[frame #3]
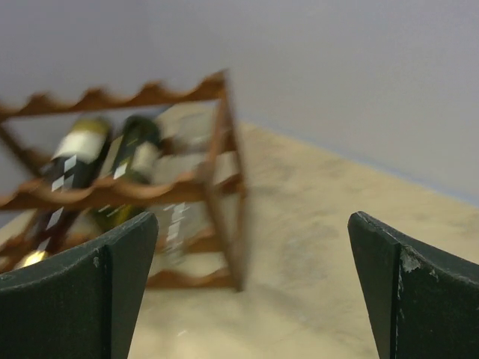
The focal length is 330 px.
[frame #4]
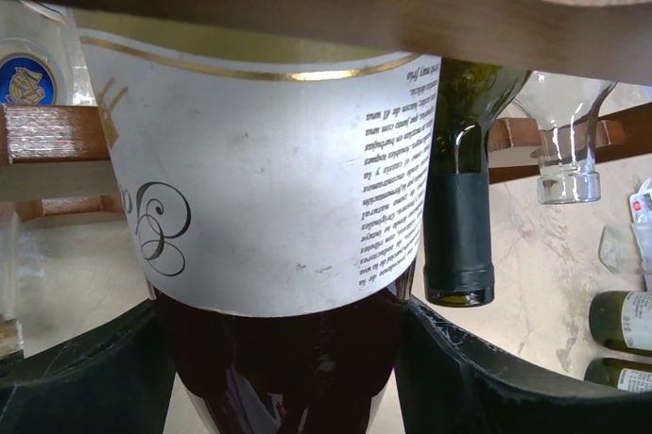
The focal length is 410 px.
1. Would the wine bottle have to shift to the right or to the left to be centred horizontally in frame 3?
right
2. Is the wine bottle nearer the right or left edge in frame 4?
right
